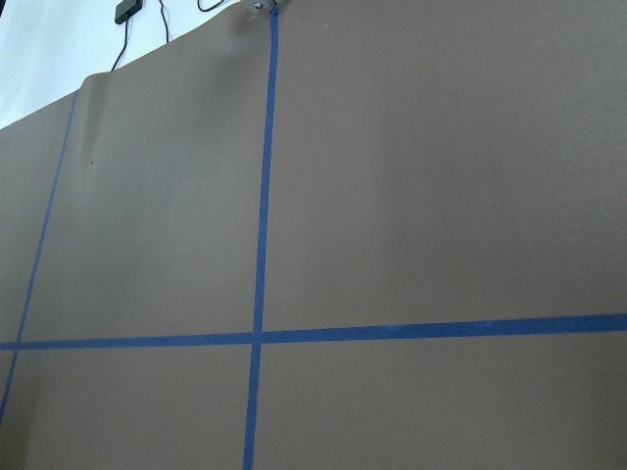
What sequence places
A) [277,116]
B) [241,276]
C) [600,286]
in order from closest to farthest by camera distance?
[600,286]
[241,276]
[277,116]

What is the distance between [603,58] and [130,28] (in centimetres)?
87.7

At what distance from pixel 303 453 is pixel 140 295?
0.835 ft

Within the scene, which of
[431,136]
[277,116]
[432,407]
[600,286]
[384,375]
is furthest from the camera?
[277,116]

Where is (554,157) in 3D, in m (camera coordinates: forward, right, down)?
(0.306, 0.164, -0.052)

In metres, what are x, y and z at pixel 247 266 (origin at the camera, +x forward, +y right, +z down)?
(0.422, -0.062, 0.031)

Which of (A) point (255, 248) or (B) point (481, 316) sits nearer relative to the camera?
(B) point (481, 316)

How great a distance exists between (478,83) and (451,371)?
0.219 metres

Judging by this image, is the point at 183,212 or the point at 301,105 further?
the point at 183,212

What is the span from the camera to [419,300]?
326 mm

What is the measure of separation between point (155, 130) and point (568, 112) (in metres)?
0.457

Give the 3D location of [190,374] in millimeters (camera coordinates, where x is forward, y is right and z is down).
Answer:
(418, -114, 131)

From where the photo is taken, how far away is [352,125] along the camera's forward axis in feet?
1.331

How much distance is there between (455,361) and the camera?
0.301m

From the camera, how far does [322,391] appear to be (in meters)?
0.344

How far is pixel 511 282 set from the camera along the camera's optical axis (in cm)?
29.7

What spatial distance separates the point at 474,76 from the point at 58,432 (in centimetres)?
54.8

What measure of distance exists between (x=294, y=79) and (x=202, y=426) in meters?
0.342

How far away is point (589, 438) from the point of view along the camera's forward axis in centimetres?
25.1

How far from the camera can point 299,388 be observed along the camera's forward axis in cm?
35.5

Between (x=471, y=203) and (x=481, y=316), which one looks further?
(x=471, y=203)

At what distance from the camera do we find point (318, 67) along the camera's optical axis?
0.450 metres

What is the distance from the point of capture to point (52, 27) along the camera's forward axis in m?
1.132
